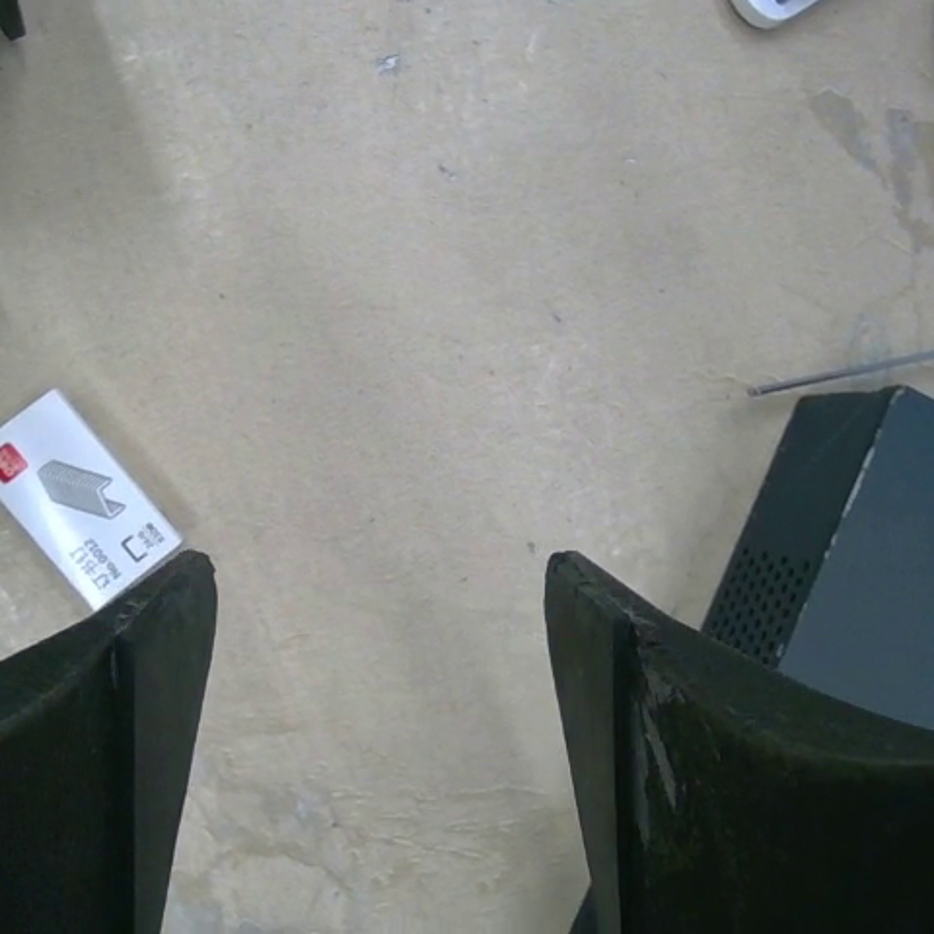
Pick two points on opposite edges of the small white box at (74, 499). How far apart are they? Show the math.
Physical size ≈ 3.0 cm
Endpoints: (32, 536), (118, 463)
Size in the image = sqrt((118 - 32)^2 + (536 - 463)^2) = 113 px
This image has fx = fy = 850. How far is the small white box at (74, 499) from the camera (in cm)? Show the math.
Depth = focal length * physical size / size in the image = 850 * 3.0 / 113 = 22.6 cm
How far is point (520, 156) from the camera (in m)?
0.258
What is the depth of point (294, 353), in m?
0.250
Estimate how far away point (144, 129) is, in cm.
24.1
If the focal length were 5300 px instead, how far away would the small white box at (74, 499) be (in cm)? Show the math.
Depth = focal length * physical size / size in the image = 5300 * 3.0 / 113 = 140.7 cm
